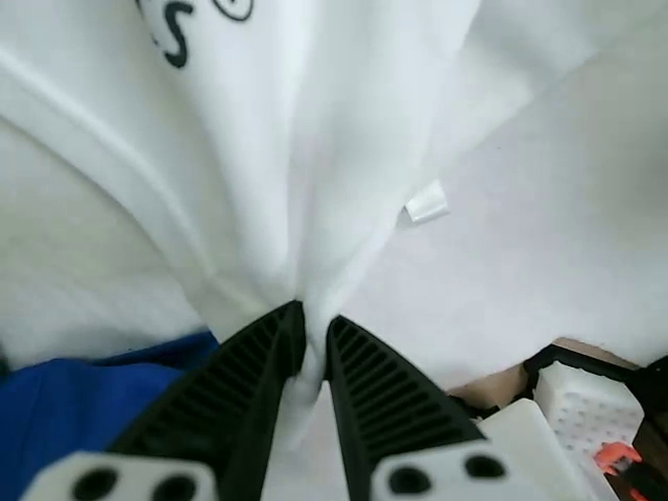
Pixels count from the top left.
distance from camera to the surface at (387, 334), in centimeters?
approx. 20.0 centimeters
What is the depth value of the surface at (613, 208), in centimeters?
approx. 18.0 centimeters
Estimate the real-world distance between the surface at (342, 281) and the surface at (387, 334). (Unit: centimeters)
approx. 6.7 centimeters
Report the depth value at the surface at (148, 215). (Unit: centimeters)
approx. 15.2 centimeters
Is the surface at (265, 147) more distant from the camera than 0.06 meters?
yes
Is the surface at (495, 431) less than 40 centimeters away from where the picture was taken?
yes
